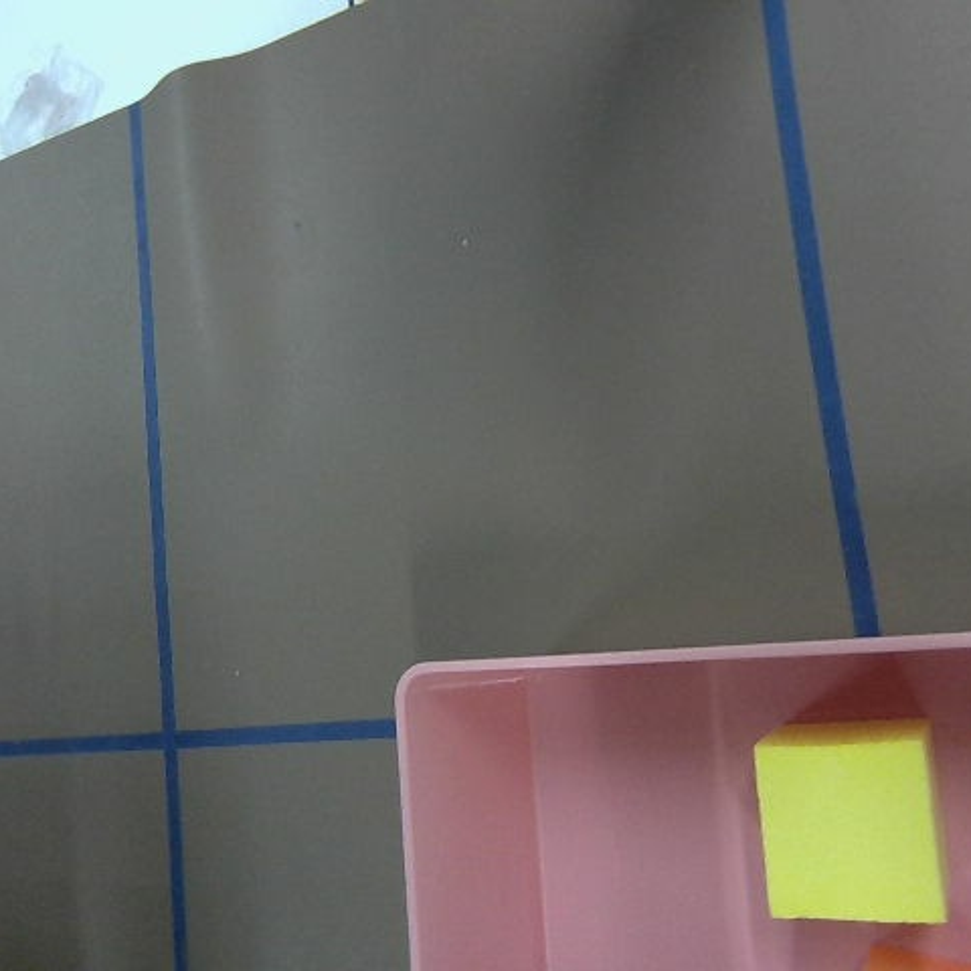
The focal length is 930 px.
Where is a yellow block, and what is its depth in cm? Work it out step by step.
Location: (844, 789)
Endpoints: (762, 829), (936, 820)
Size in pixels = sqrt((936 - 762)^2 + (829 - 820)^2) = 174 px
True size: about 6.1 cm
Distance from the camera = focal length * true size / size in pixels = 930 * 6.1 / 174 = 32.6 cm
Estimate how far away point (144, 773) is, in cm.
56.6
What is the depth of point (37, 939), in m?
0.594
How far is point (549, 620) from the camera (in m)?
0.463
